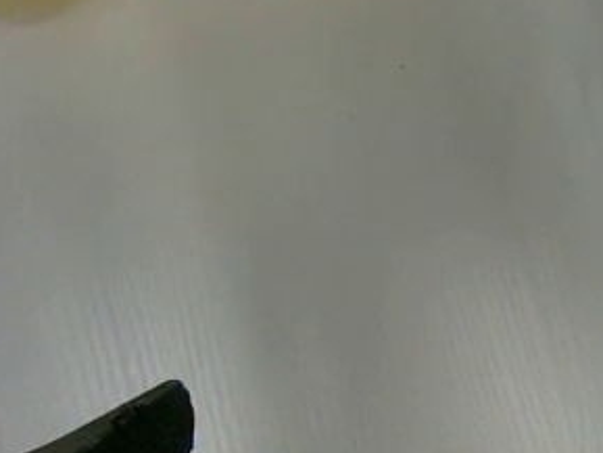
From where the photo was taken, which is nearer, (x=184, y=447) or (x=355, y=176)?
(x=184, y=447)

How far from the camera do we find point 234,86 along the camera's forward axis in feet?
1.211

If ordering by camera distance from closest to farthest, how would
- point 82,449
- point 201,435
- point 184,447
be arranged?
point 82,449 < point 184,447 < point 201,435

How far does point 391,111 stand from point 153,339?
0.144 metres

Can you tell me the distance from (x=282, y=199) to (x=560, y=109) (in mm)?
135

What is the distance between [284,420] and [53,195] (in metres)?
0.136

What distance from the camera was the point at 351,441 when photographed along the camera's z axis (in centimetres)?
35.9

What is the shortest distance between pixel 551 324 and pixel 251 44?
0.184 metres

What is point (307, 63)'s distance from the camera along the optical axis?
1.218ft

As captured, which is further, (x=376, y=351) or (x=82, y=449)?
(x=376, y=351)

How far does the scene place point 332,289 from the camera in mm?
364

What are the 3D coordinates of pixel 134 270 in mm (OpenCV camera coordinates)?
(-69, 19, 362)

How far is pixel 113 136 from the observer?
0.366 metres

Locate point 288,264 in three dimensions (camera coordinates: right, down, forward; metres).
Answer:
(-0.005, 0.017, 0.364)

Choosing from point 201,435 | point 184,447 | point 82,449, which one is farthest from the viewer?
point 201,435

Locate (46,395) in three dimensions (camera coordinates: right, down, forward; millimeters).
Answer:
(-105, 71, 356)

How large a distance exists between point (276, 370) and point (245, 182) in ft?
0.272

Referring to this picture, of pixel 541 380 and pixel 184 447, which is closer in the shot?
pixel 184 447

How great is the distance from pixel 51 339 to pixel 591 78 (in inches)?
10.53

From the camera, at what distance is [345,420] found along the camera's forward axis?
360 mm

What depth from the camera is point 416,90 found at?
372 mm

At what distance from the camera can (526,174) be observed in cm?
37.1

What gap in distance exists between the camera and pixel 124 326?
0.360 meters
